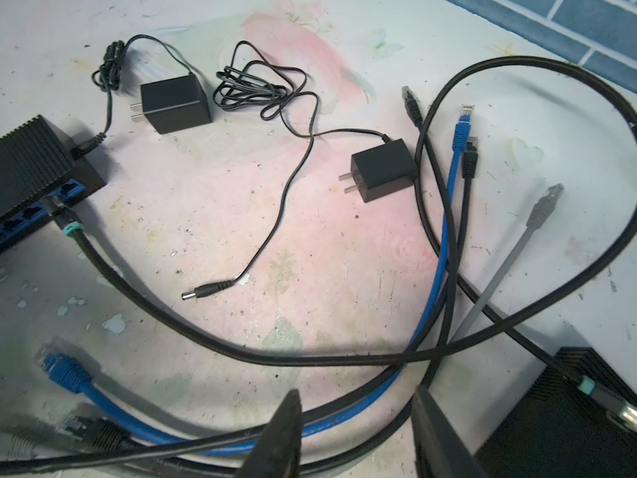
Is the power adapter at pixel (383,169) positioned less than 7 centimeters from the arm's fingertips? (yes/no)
no
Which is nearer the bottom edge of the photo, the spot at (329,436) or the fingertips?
the spot at (329,436)
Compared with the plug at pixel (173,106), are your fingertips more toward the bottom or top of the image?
bottom
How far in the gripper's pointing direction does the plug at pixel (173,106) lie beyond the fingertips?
21 centimeters
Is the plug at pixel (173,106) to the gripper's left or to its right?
left
